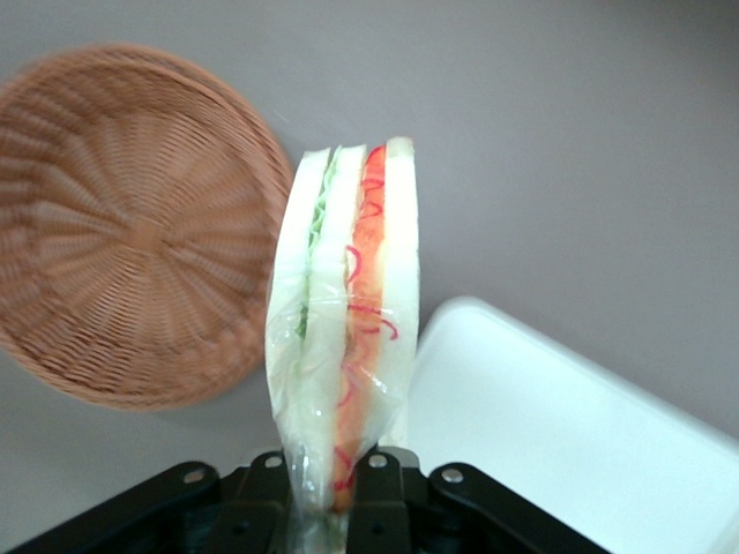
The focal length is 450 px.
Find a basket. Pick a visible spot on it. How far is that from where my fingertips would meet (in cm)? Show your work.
Where the fingertips would meet: pixel (339, 426), depth ≈ 16.3 cm
Basket: pixel (144, 179), depth ≈ 39.5 cm
Ahead = object depth - fingertip depth = 39.5 - 16.3 = 23.2 cm
Right of the fingertips ≈ -19.0 cm
Down from the fingertips ≈ -14.4 cm
Distance = √(ahead² + right² + down²) = √(23.2² + (-19.0)² + (-14.4)²) = 33.3 cm
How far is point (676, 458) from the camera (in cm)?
43.2
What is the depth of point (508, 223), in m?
0.41
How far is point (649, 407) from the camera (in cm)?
42.6
